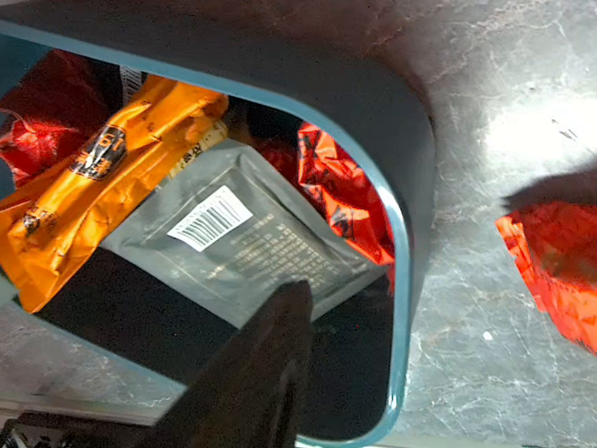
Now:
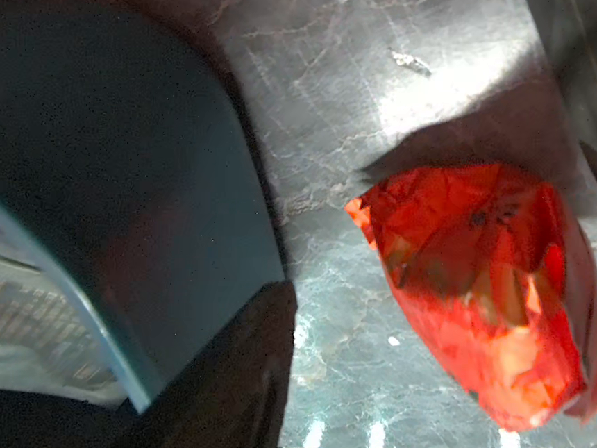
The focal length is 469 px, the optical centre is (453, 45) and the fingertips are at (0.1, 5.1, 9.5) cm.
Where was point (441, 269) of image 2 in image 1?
[589, 266]
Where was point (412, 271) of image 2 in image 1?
[564, 266]
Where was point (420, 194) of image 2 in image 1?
[560, 218]
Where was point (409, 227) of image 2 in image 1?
[555, 239]
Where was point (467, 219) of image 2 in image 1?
out of view
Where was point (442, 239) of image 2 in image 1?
[582, 249]
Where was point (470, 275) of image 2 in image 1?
out of view
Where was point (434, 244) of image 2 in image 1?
[577, 251]
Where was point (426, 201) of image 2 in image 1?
[565, 224]
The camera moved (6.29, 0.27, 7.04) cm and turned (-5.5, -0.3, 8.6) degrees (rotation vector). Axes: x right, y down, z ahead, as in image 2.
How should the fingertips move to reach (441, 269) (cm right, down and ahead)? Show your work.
Same point in image 1: (589, 266)
Lens distortion: small
Corrected for the turn = (589, 266) rotated by (5.5, 0.3, -8.6) degrees = (614, 192)
Disparity in x = 614 - 441 = 173 px
Pixels from centre = 614 - 453 = 161 px
Depth = (focal length · move right - pixels from centre · move ahead) / disparity = (469 · 6.29 - 161 · 7.04) / 173 = (2950.01 - 1133.44) / 173 = 1816.57 / 173 = 10.5 cm
Right of the camera ≈ -0.3 cm
Down from the camera ≈ 4.7 cm
From the fingertips = (right, down, depth) - fingertips = (-0.3, 4.7, 10.5) - (0.1, 5.1, 9.5) = (-0.4, -0.4, 1.0) cm
If I closed now, would that point be between the fingertips? maybe
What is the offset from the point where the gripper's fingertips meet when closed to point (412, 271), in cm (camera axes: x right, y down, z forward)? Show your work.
Same point in image 1: (564, 266)
Lens distortion: small
Corrected for the turn = (564, 266) rotated by (5.5, 0.3, -8.6) degrees = (590, 195)
Disparity in x = 590 - 412 = 178 px
Pixels from centre = 590 - 453 = 137 px
Depth = (focal length · move right - pixels from centre · move ahead) / disparity = (469 · 6.29 - 137 · 7.04) / 178 = (2950.01 - 964.48) / 178 = 1985.53 / 178 = 11.2 cm
Right of the camera ≈ -1.0 cm
Down from the camera ≈ 5.0 cm
From the fingertips = (right, down, depth) - fingertips = (-1.0, 5.0, 11.2) - (0.1, 5.1, 9.5) = (-1.1, -0.1, 1.7) cm
If I closed now, would that point be between the fingertips? no
